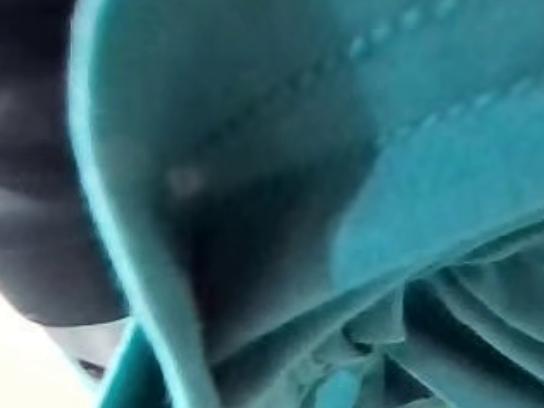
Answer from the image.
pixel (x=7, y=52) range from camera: 0.067 m
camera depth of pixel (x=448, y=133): 0.064 m
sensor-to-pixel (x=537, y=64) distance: 0.060 m
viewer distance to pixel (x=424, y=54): 0.060 m
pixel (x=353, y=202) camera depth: 0.068 m
